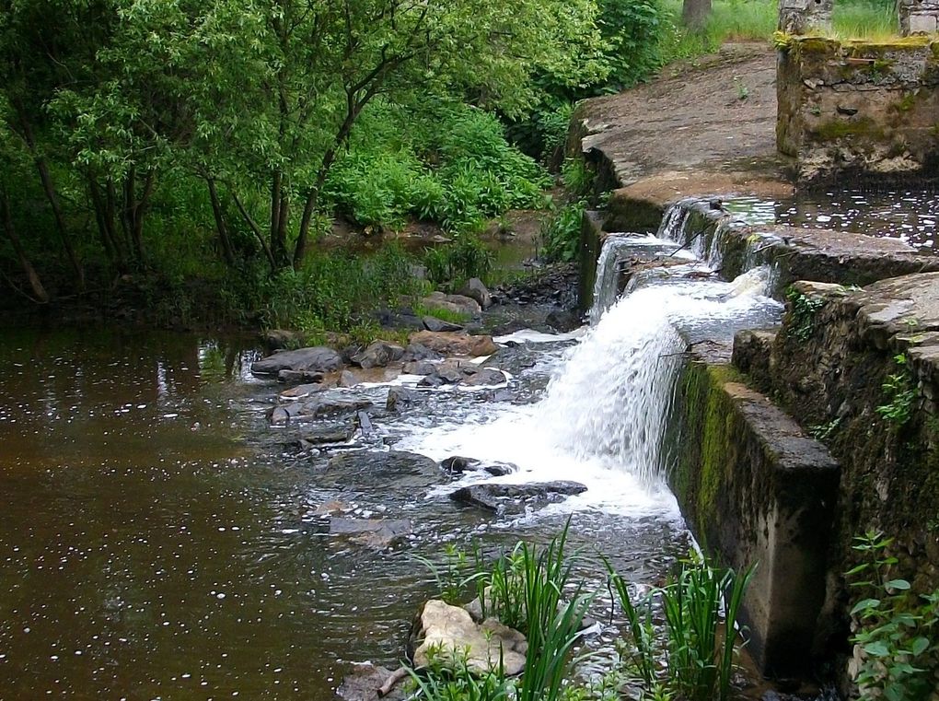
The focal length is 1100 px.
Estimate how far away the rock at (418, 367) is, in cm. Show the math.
Edges: (401, 367), (437, 367)
Real size ≈ 31.5 cm
Size in the image = 437 - 401 = 36 px
Distance from the camera = focal length * real size / size in the image = 1100 * 31.5 / 36 = 962.5 cm
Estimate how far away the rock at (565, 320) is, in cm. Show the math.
Edges: (545, 319), (582, 322)
Real size ≈ 39.2 cm
Size in the image = sqrt((582 - 545)^2 + (322 - 319)^2) = 37 px
Distance from the camera = focal length * real size / size in the image = 1100 * 39.2 / 37 = 1165.4 cm
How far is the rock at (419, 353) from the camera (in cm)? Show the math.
Edges: (402, 357), (440, 355)
Real size ≈ 35.2 cm
Size in the image = sqrt((440 - 402)^2 + (357 - 355)^2) = 38 px
Distance from the camera = focal length * real size / size in the image = 1100 * 35.2 / 38 = 1018.9 cm
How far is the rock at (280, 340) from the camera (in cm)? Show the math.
Edges: (263, 341), (302, 337)
Real size ≈ 37.3 cm
Size in the image = sqrt((302 - 263)^2 + (341 - 337)^2) = 39 px
Distance from the camera = focal length * real size / size in the image = 1100 * 37.3 / 39 = 1052.1 cm
